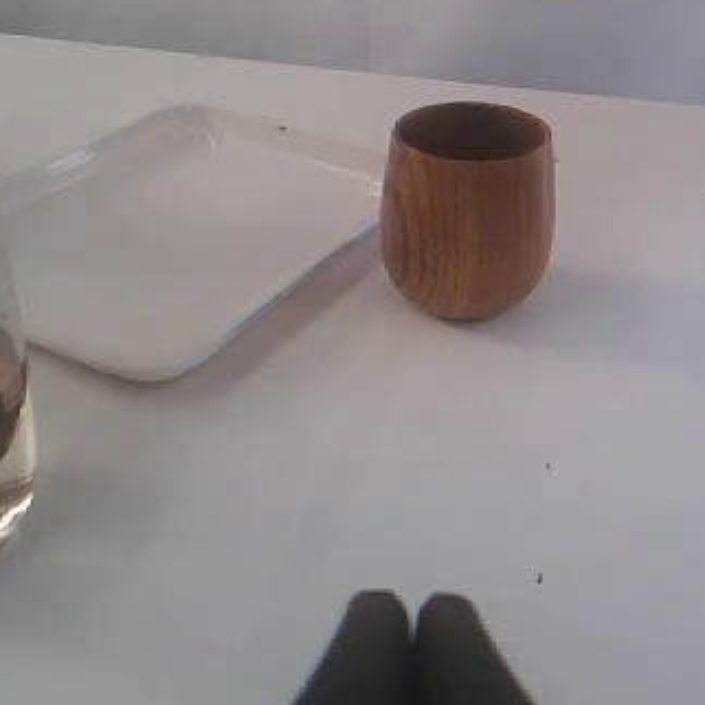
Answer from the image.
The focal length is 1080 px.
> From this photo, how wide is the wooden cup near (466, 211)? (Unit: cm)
7.2 cm
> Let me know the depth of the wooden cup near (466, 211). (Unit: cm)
43.4 cm
